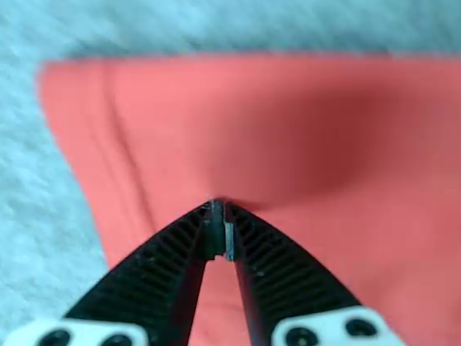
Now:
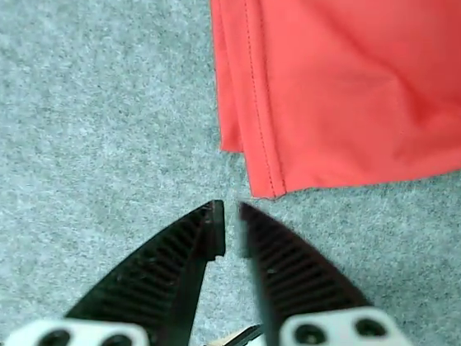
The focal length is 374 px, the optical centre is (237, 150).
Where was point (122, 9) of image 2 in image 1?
out of view
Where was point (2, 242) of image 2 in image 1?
out of view
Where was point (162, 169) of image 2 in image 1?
hidden
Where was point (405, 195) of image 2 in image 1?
hidden
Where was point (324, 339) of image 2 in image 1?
on the gripper
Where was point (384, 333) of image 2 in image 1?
on the gripper
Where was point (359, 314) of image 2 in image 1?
on the gripper
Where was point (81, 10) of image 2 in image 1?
out of view
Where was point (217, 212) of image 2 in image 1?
on the gripper
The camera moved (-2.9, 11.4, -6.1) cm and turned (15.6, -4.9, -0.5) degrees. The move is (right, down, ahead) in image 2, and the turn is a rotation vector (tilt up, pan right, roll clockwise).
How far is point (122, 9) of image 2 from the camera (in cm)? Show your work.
Same point in image 1: out of view, so can't triangulate
Estimated depth ≈ 18.9 cm
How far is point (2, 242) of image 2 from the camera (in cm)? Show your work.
Same point in image 1: out of view, so can't triangulate
Estimated depth ≈ 23.3 cm
